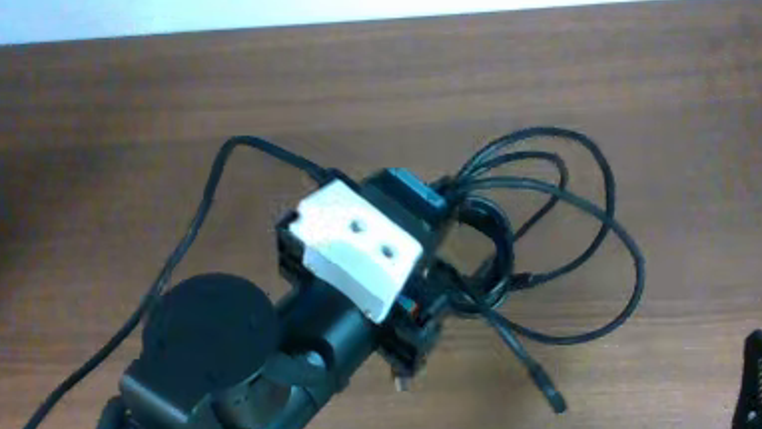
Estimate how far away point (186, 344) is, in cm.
37.9
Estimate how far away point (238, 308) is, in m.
0.387
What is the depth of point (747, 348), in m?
0.619
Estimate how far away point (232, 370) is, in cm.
37.5
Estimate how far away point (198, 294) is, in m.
0.389
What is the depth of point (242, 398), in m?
0.383
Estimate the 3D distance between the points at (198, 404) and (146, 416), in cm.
2.6
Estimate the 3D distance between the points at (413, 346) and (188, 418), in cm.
14.8
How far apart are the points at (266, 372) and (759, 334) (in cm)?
37.0
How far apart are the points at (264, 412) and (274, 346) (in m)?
0.043
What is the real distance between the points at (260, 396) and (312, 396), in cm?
7.4
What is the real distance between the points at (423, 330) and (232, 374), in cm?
12.0
